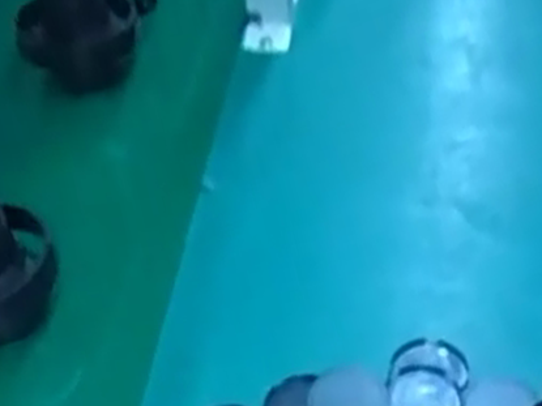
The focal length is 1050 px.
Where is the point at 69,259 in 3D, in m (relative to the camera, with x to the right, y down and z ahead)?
(-0.208, 0.059, 1.116)

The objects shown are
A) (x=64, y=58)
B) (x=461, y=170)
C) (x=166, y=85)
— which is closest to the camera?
(x=461, y=170)

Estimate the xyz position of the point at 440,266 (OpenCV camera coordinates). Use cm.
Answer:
(12.0, 4.5, 73.7)

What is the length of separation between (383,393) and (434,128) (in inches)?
10.98

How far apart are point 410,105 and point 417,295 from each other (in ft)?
0.727

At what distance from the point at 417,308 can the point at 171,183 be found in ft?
1.432

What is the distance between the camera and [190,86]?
1043mm

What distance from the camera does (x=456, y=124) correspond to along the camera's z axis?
85.6cm

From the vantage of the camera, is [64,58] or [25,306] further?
[64,58]

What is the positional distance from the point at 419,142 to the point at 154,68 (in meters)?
0.289

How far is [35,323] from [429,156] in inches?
12.73

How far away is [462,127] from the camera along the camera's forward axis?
854 millimetres

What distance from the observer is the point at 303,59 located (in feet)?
3.115

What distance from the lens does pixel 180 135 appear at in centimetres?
106.4

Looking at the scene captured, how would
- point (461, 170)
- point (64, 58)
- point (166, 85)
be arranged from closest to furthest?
point (461, 170) < point (64, 58) < point (166, 85)

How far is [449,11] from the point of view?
0.990m

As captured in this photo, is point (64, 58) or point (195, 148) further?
point (195, 148)

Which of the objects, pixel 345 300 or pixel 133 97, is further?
pixel 133 97

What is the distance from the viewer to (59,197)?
1.052 meters

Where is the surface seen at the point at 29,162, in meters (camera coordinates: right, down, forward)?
(-0.229, -0.038, 1.025)

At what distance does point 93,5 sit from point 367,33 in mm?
242

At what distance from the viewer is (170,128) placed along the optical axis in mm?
1051

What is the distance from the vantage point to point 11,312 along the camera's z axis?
701 mm
